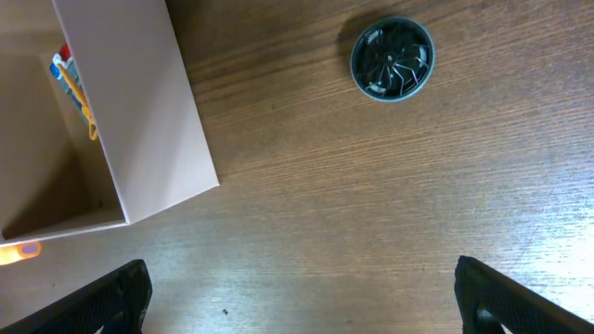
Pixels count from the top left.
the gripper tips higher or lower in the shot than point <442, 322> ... higher
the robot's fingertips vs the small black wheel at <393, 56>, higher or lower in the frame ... lower
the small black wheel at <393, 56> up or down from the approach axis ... up
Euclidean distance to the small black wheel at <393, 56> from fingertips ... 15.4 centimeters
